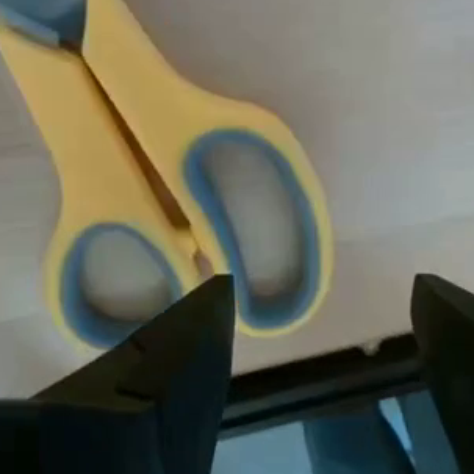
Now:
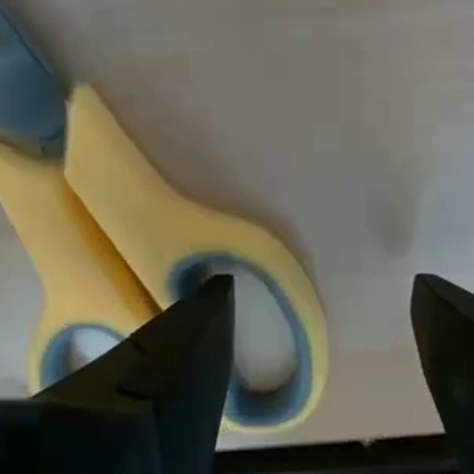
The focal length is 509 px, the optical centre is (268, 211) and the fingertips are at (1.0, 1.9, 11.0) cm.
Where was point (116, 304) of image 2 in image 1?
[132, 198]
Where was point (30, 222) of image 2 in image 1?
[44, 119]
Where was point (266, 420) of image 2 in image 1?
[275, 321]
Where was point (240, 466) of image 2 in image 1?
[251, 387]
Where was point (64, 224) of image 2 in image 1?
[86, 115]
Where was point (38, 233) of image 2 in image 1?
[59, 131]
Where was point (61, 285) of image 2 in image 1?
[80, 187]
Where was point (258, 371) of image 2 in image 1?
[265, 269]
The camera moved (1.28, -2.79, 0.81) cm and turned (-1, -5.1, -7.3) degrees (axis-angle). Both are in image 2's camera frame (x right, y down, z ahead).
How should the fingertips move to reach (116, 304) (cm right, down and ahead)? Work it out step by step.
Match in image 1: (132, 198)
Lens distortion: small
Corrected for the turn = (132, 198) rotated by (1, 5.1, 7.3) degrees = (183, 175)
Disparity in y = 175 - 304 = -129 px
Pixels from centre = 175 - 211 = -36 px
Depth = (focal length * move down - pixels from centre * move ahead) / disparity = (509 * (-2.79) - (-36) * 0.81) / (-129) = (-1420.11 - (-29.16)) / (-129) = -1390.95 / (-129) = 10.8 cm
Right of the camera = (x - centre x) * depth / focal length = (116 - 268) * 10.8 / 509 = -3.2 cm
Down from the camera = (y - centre y) * depth / focal length = (304 - 211) * 10.8 / 509 = 2.0 cm
From the fingertips = (right, down, depth) - fingertips = (-3.2, 2.0, 10.8) - (1.0, 1.9, 11.0) = (-4.2, 0.1, -0.2) cm
Between the fingers? maybe
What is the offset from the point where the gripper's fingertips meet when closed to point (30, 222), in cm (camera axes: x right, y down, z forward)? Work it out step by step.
Match in image 1: (44, 119)
Lens distortion: small
Corrected for the turn = (44, 119) rotated by (1, 5.1, 7.3) degrees = (109, 89)
Disparity in y = 89 - 222 = -133 px
Pixels from centre = 89 - 211 = -122 px
Depth = (focal length * move down - pixels from centre * move ahead) / disparity = (509 * (-2.79) - (-122) * 0.81) / (-133) = (-1420.11 - (-98.82)) / (-133) = -1321.29 / (-133) = 9.9 cm
Right of the camera = (x - centre x) * depth / focal length = (30 - 268) * 9.9 / 509 = -4.6 cm
Down from the camera = (y - centre y) * depth / focal length = (222 - 211) * 9.9 / 509 = 0.2 cm
From the fingertips = (right, down, depth) - fingertips = (-4.6, 0.2, 9.9) - (1.0, 1.9, 11.0) = (-5.6, -1.7, -1.1) cm
Between the fingers? no
